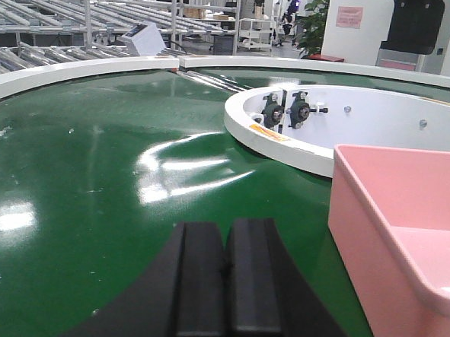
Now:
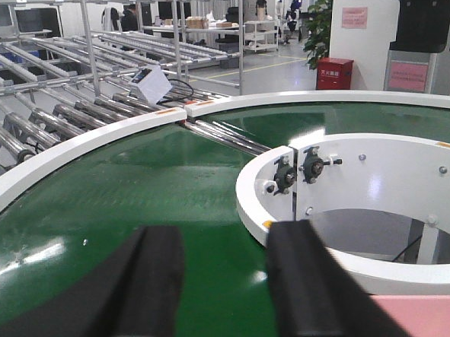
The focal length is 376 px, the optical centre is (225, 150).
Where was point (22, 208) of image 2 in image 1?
[8, 105]
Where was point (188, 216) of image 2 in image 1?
[175, 126]
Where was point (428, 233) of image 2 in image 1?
hidden
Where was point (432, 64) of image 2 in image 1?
[420, 65]
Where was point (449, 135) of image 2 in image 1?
hidden
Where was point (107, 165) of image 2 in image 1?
[96, 88]
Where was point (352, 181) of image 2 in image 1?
[335, 132]
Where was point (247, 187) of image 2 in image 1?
[236, 105]
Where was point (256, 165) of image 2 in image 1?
[245, 95]
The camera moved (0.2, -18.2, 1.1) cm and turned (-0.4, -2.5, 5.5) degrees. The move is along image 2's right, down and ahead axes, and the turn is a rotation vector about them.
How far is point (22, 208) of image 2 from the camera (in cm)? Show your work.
Match in image 1: (8, 105)
Lens distortion: small
Corrected for the turn = (8, 105) rotated by (0.4, 2.5, -5.5) degrees = (26, 123)
Parallax in y = 123 - 208 = -85 px
Pixels from centre = 123 - 150 = -27 px
Depth = (focal length × move down - pixels from centre × move ahead) / parallax = (376 × (-18.2) - (-27) × 1.1) / (-85) = (-6843.2 - (-29.7)) / (-85) = -6813.5 / (-85) = 80.2 cm
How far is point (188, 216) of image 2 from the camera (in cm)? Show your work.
Match in image 1: (175, 126)
Lens distortion: small
Corrected for the turn = (175, 126) rotated by (0.4, 2.5, -5.5) degrees = (189, 128)
Parallax in y = 128 - 216 = -88 px
Pixels from centre = 128 - 150 = -22 px
Depth = (focal length × move down - pixels from centre × move ahead) / parallax = (376 × (-18.2) - (-22) × 1.1) / (-88) = (-6843.2 - (-24.2)) / (-88) = -6819 / (-88) = 77.5 cm
